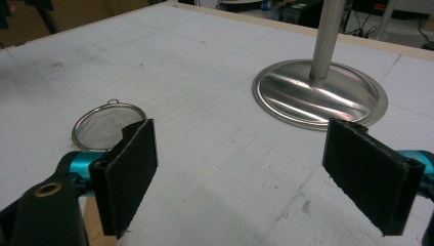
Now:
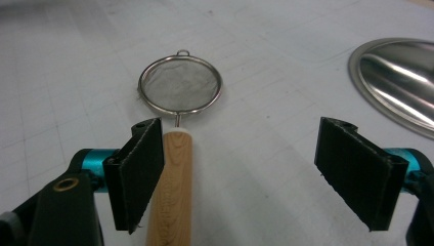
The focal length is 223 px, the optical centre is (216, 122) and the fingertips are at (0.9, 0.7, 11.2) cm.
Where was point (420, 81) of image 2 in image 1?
[303, 88]
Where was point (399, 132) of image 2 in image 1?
[289, 129]
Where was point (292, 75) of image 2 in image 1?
[207, 102]
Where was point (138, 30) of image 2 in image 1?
[77, 89]
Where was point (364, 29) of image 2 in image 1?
[265, 57]
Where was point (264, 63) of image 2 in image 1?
[185, 97]
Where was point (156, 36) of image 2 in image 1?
[93, 92]
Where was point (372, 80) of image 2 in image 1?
[269, 94]
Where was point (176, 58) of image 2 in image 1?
[105, 107]
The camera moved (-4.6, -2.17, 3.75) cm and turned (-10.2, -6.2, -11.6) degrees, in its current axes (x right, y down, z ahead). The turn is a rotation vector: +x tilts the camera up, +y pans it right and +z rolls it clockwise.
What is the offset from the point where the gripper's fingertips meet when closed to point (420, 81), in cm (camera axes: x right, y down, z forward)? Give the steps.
In image 1: (303, 88)
Lens distortion: small
Corrected for the turn = (303, 88) rotated by (10.2, 6.2, 11.6) degrees = (346, 66)
Parallax in x = 346 - 420 = -74 px
Pixels from centre = 346 - 216 = 130 px
Depth = (focal length * move right - pixels from centre * move ahead) / parallax = (223 * (-4.6) - 130 * 3.75) / (-74) = (-1025.8 - 487.5) / (-74) = -1513.3 / (-74) = 20.4 cm
Right of the camera = (x - centre x) * depth / focal length = (420 - 216) * 20.4 / 223 = 18.7 cm
Down from the camera = (y - centre y) * depth / focal length = (81 - 122) * 20.4 / 223 = -3.8 cm
From the fingertips = (right, down, depth) - fingertips = (18.7, -3.8, 20.4) - (0.9, 0.7, 11.2) = (17.8, -4.5, 9.2) cm
Would closing now pinch that exact spot? no
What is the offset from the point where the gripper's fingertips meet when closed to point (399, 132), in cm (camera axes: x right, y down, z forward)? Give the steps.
In image 1: (289, 129)
Lens distortion: small
Corrected for the turn = (289, 129) rotated by (10.2, 6.2, 11.6) degrees = (318, 107)
Parallax in x = 318 - 399 = -81 px
Pixels from centre = 318 - 216 = 102 px
Depth = (focal length * move right - pixels from centre * move ahead) / parallax = (223 * (-4.6) - 102 * 3.75) / (-81) = (-1025.8 - 382.5) / (-81) = -1408.3 / (-81) = 17.4 cm
Right of the camera = (x - centre x) * depth / focal length = (399 - 216) * 17.4 / 223 = 14.3 cm
Down from the camera = (y - centre y) * depth / focal length = (132 - 122) * 17.4 / 223 = 0.8 cm
From the fingertips = (right, down, depth) - fingertips = (14.3, 0.8, 17.4) - (0.9, 0.7, 11.2) = (13.4, 0.1, 6.2) cm
Would closing now pinch that exact spot? no
